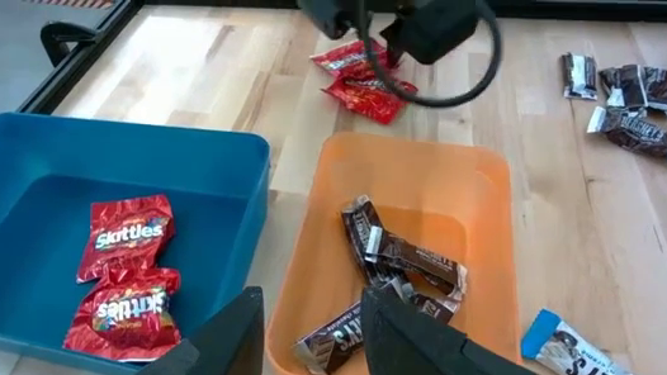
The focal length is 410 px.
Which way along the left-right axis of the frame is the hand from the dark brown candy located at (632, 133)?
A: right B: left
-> B
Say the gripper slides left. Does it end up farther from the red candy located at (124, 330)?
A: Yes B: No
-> B
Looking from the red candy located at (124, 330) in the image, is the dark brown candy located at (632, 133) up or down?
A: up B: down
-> A
